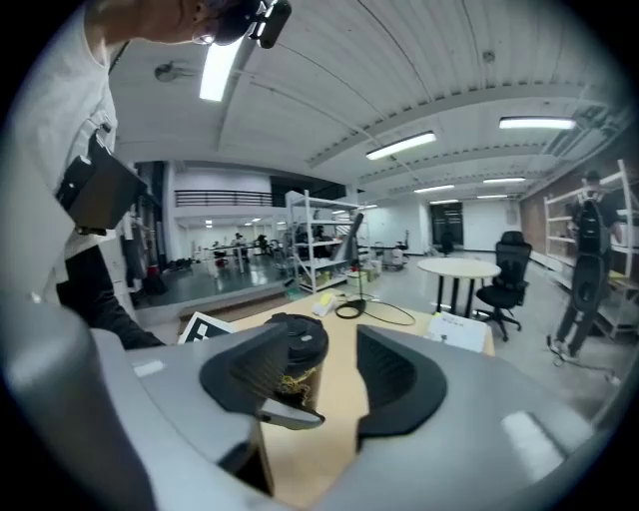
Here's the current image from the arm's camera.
The surface at x=445, y=320 closer than the surface at x=368, y=124? Return a boolean.

true

Tell me how far into the scene the surface at x=416, y=165 sits, measured from the camera.

about 2.88 m

checking depth order, the surface at x=371, y=281 or the surface at x=395, y=261 nearer the camera?

the surface at x=371, y=281

As seen in the photo, which lies farther from the camera: the surface at x=407, y=130 or the surface at x=403, y=173?

the surface at x=403, y=173

How far off is the surface at x=395, y=261 from the surface at x=445, y=320?

about 4.08 m

Can you measure the surface at x=407, y=130 to the surface at x=403, y=173?

about 1.52 m

